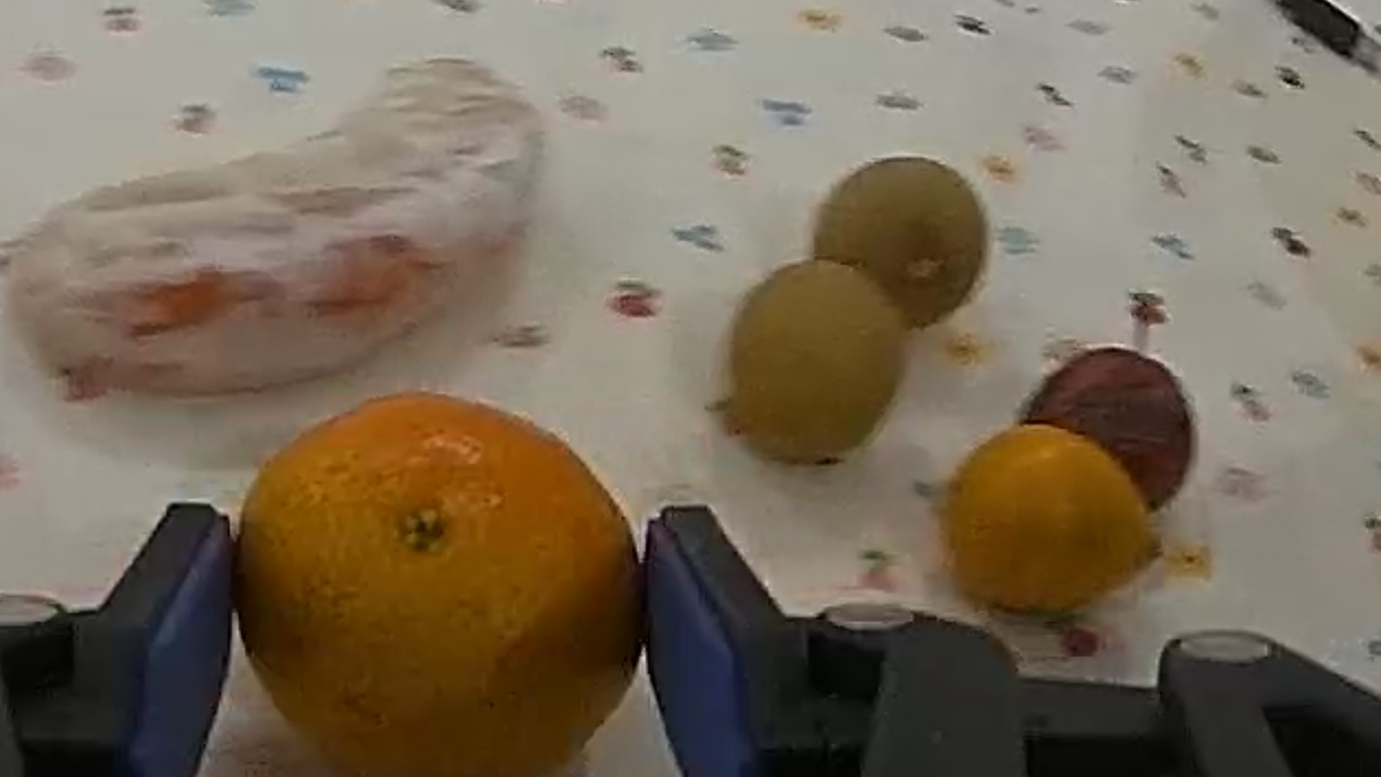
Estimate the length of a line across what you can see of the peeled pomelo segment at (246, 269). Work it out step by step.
Real size ≈ 7.8 cm
Endpoints: (30, 354), (540, 156)
Size in pixels = √((540 − 30)² + (354 − 156)²) = 547 px
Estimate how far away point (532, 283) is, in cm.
23.9
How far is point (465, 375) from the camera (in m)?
0.221
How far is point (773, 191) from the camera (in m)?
0.267
